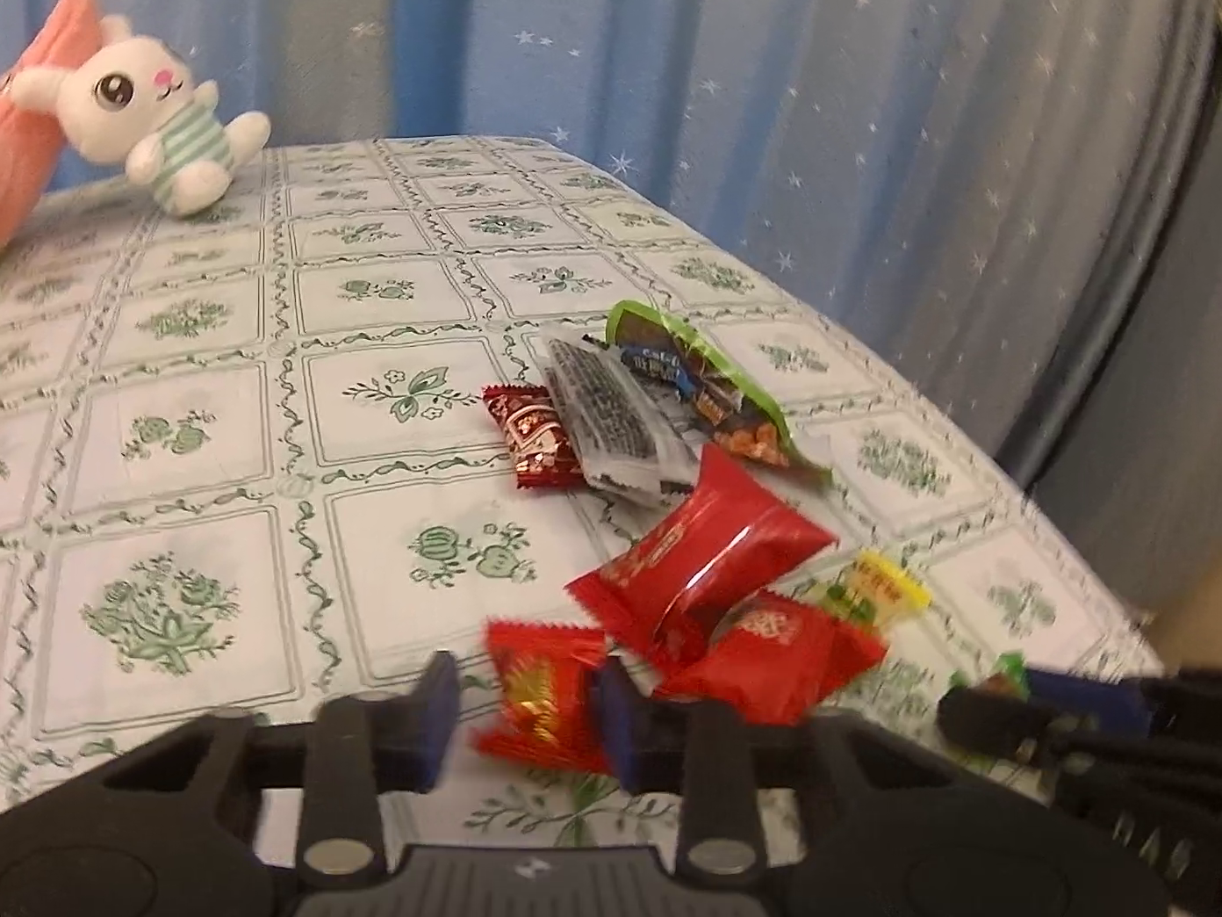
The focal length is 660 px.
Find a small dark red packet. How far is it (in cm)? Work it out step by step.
Pixel: (537, 438)
Endpoints: (508, 446), (561, 425)
Size in pixels = sqrt((561 - 508)^2 + (446 - 425)^2) = 57 px
Real size: about 2.1 cm
Distance from the camera = focal length * real size / size in pixels = 660 * 2.1 / 57 = 24.3 cm
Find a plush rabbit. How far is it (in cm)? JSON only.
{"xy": [151, 122], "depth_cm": 33.4}
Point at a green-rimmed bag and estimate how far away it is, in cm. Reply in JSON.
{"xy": [704, 386], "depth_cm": 25.4}
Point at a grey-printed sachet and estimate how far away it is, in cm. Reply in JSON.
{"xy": [616, 416], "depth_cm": 22.2}
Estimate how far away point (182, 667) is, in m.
0.162
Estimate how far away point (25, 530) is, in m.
0.184
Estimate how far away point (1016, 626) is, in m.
0.204
